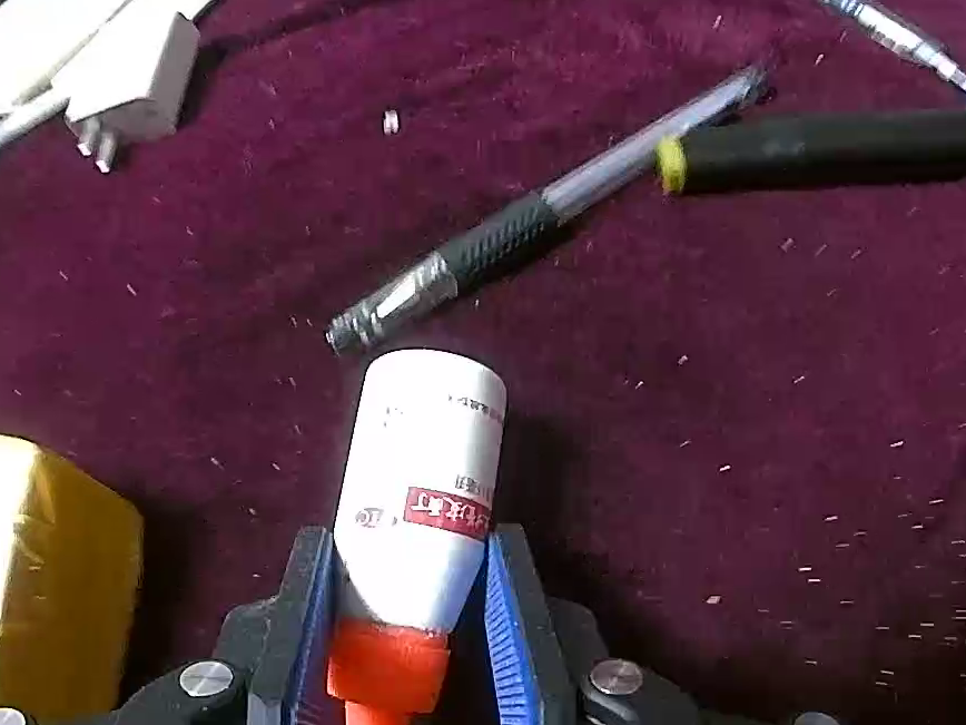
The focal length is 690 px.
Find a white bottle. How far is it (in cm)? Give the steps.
Location: (416, 496)
Edge pixels: (334, 538), (480, 562)
Span in the image = sqrt((480 - 334)**2 + (562 - 538)**2) = 148 px
True span ~ 2.4 cm
Distance from the camera = focal length * true span / span in the image = 690 * 2.4 / 148 = 11.2 cm
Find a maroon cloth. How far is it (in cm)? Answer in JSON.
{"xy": [874, 456], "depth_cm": 11.7}
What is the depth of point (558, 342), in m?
0.155
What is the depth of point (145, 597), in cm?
15.7
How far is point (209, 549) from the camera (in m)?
0.158
